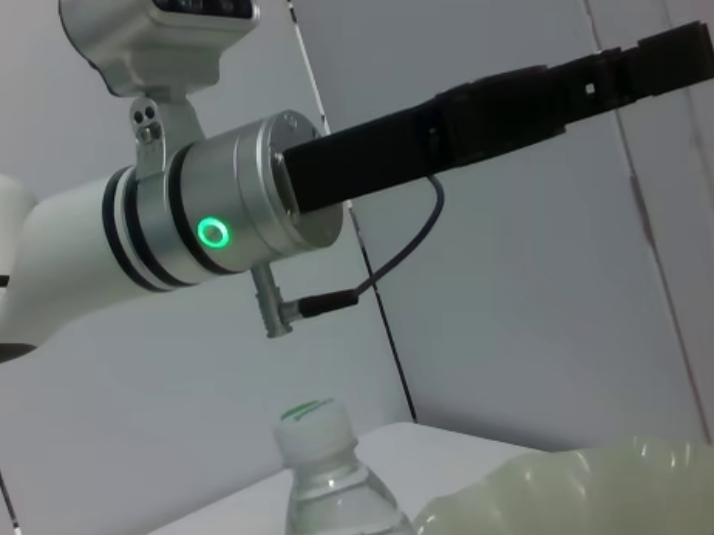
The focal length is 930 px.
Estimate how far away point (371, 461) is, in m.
0.876
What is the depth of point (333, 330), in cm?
96.4
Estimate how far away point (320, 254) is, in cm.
96.2
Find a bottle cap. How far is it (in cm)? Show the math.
Pixel: (314, 432)
Edge pixels: (277, 443), (348, 419)
Size in the image = √((348 - 277)² + (443 - 419)²) = 75 px
True size ≈ 3.1 cm
Depth = focal length · true size / size in the image = 930 · 3.1 / 75 = 38.4 cm
